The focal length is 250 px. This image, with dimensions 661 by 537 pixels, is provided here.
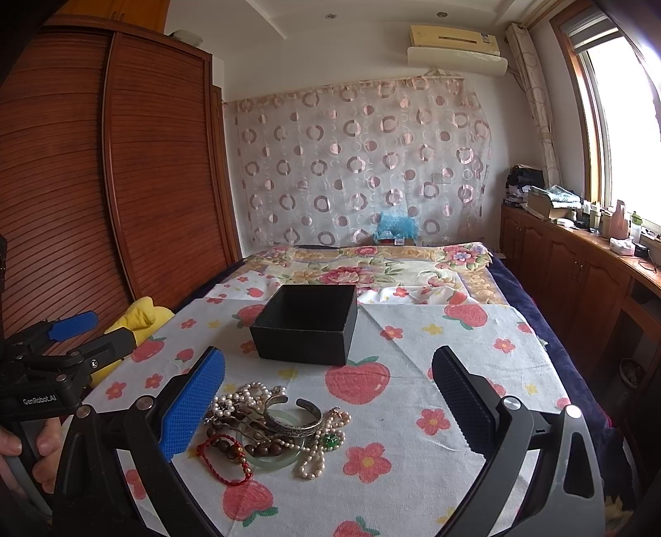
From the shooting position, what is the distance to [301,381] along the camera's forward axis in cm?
29.7

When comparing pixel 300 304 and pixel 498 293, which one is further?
pixel 498 293

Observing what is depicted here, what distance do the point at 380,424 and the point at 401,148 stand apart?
6.837 ft

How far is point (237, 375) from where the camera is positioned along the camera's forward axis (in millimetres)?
313

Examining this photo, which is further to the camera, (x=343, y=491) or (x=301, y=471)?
(x=301, y=471)

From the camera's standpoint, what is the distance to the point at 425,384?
0.266 meters

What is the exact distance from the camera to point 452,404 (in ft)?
0.265

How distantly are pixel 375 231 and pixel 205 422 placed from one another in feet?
6.838

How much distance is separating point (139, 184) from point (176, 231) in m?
0.305

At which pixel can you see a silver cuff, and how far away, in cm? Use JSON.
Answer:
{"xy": [295, 417], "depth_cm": 24.2}

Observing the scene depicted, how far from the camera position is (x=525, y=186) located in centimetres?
146.2

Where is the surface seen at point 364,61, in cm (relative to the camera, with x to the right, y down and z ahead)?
(30.2, -184.3, 156.3)

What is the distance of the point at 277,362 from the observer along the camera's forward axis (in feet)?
1.096

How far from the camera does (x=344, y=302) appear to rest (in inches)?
16.09

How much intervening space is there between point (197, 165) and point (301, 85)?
1350 millimetres

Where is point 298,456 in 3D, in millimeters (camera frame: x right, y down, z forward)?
(-29, 170, 199)

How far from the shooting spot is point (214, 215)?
1.298m

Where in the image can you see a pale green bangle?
(273, 466)
